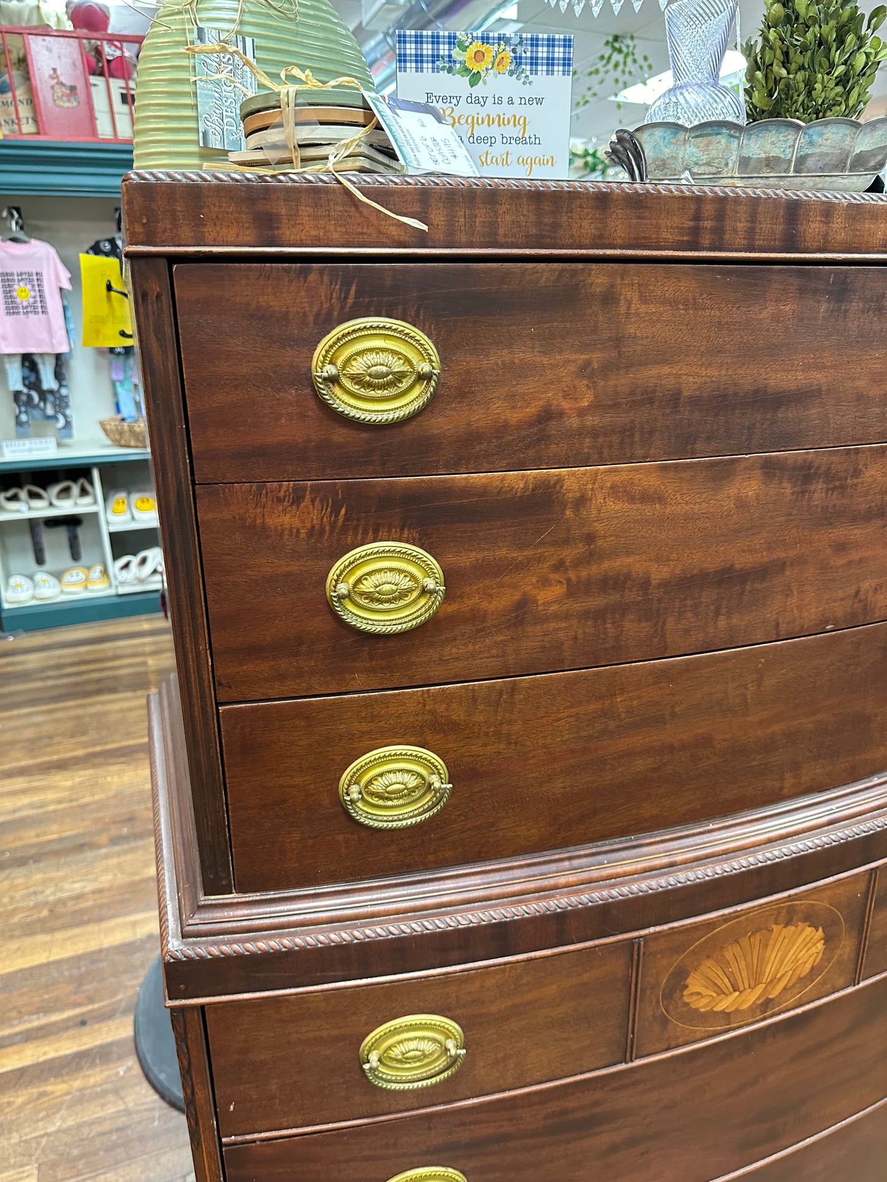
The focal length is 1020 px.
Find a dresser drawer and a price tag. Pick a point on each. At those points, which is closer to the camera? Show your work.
Dresser drawer: pixel (483, 1005), depth ≈ 77.0 cm
Price tag: pixel (421, 136), depth ≈ 66.3 cm
Depths: 66.3 < 77.0
Closer to the camera: price tag
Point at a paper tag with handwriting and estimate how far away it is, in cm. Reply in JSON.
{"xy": [223, 90], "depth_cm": 77.4}
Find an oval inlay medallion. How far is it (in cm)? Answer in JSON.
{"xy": [752, 966], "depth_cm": 85.3}
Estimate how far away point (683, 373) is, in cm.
70.6
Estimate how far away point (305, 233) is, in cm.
61.1
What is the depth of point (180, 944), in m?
0.70
